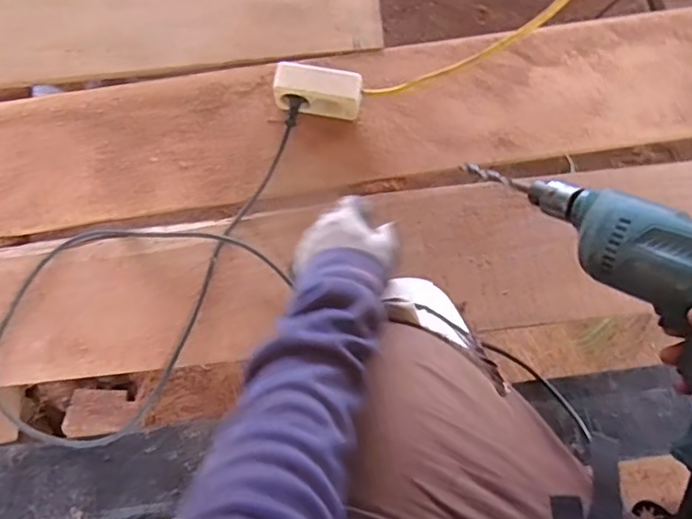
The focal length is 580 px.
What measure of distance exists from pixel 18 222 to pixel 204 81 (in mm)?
300

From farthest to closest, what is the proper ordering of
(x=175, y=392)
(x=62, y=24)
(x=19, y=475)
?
(x=175, y=392)
(x=62, y=24)
(x=19, y=475)

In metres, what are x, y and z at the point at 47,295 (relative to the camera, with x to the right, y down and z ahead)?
(-0.356, 0.041, 0.699)

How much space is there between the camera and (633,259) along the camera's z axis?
1.440 ft

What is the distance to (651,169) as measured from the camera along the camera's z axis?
747 millimetres

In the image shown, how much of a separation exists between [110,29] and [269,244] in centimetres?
41.7

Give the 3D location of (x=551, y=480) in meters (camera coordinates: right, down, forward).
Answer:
(0.157, 0.168, 0.453)

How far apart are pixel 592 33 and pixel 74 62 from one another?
2.412 ft

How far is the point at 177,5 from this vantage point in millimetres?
843

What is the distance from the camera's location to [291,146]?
752 millimetres

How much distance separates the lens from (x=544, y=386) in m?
0.68

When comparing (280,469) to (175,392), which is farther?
(175,392)

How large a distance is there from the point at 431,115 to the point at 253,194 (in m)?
0.26

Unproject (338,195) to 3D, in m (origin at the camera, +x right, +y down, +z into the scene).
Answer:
(-0.010, -0.084, 0.754)

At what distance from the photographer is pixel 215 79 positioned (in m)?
0.79

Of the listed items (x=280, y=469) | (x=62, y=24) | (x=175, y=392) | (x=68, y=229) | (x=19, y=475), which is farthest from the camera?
(x=175, y=392)

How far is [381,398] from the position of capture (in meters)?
0.47

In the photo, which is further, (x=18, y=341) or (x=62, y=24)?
(x=62, y=24)

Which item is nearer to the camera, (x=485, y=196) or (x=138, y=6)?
(x=485, y=196)

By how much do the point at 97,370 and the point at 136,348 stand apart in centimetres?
4.8

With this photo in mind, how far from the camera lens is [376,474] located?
1.438 ft

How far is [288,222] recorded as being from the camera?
735mm

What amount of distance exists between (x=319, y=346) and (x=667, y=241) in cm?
26.5
